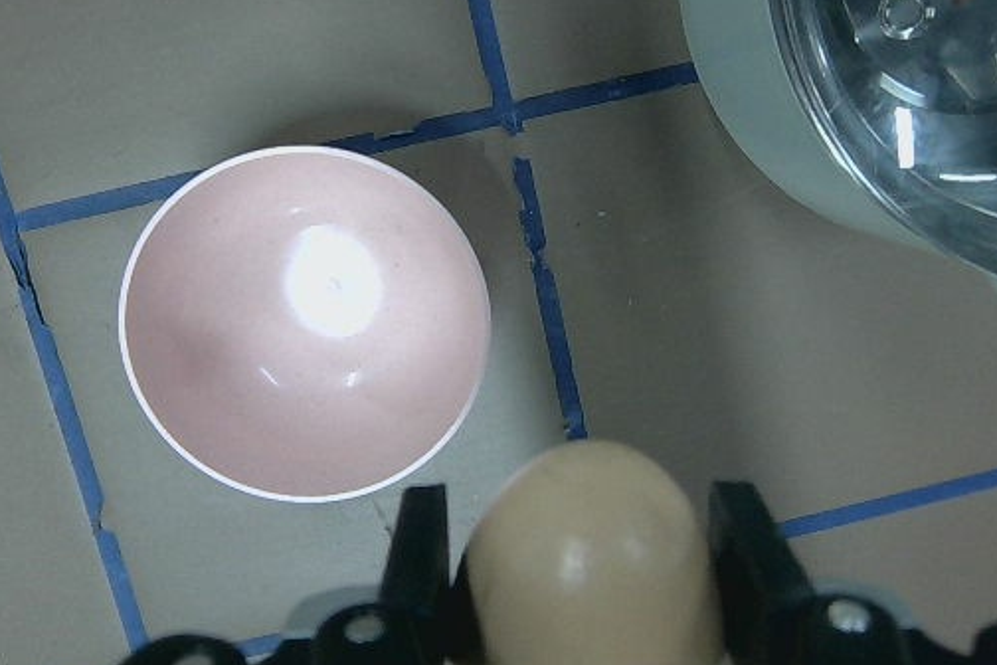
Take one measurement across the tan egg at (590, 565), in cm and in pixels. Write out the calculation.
Actual size ≈ 3.8 cm
Edges: (468, 577), (707, 555)
Size in the image = √((707 - 468)² + (577 - 555)²) = 240 px
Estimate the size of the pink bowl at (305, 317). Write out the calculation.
Actual size ≈ 14.8 cm
Edges: (119, 324), (489, 324)
Size in the image = 489 - 119 = 370 px
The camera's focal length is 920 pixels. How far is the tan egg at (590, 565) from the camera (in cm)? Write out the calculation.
Distance = focal length · actual size / size in the image = 920 · 3.8 / 240 = 14.6 cm
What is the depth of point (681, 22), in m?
0.423
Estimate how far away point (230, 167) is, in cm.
36.1
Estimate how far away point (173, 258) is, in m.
0.383
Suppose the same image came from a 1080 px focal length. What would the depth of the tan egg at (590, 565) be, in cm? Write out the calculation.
Distance = focal length · actual size / size in the image = 1080 · 3.8 / 240 = 17.1 cm
